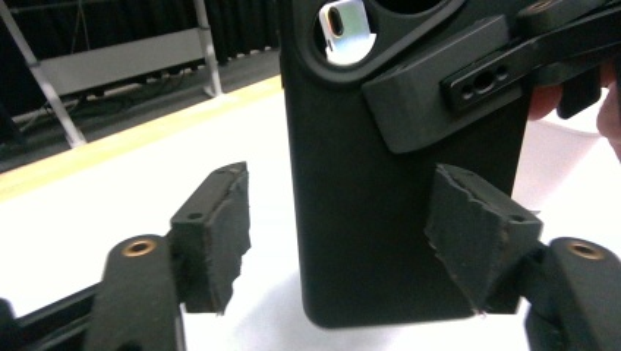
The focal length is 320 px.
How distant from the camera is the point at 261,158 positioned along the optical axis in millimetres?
367

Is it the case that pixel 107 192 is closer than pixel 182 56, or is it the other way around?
pixel 107 192

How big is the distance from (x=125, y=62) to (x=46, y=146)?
1.840 feet

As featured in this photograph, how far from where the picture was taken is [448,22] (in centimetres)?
10.2

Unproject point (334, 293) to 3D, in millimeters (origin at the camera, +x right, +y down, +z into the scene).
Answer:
(10, 51, 138)

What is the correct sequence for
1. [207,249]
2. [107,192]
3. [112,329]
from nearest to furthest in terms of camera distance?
[112,329], [207,249], [107,192]

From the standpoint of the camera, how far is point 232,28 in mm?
2220

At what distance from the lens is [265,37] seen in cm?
243.2

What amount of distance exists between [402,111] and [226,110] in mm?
451

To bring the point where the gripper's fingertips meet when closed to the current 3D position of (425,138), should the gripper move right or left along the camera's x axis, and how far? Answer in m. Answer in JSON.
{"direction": "right", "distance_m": 0.020}

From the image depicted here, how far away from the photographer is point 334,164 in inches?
4.17

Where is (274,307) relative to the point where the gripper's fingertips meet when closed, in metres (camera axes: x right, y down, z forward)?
(-0.035, 0.087, 0.113)

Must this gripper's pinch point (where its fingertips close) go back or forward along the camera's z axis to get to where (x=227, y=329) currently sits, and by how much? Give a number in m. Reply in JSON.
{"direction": "forward", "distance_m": 0.101}

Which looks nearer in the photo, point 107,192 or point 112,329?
point 112,329

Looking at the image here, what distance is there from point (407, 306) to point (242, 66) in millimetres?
2367

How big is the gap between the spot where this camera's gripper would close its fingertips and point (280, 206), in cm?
19.7

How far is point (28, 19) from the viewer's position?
1.29m

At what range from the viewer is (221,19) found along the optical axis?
2.13m

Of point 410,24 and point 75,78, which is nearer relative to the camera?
point 410,24

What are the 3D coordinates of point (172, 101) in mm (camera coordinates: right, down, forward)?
(-817, -440, 1871)

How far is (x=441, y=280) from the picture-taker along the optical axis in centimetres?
13.8

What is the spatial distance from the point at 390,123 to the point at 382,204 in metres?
0.03

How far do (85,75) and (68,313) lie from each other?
1.72 metres

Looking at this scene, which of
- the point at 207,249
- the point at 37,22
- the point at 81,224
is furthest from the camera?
the point at 37,22

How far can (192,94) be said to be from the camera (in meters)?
1.94

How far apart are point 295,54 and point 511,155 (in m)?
0.07

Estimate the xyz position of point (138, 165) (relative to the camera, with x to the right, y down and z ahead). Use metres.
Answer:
(-0.195, -0.011, 0.359)
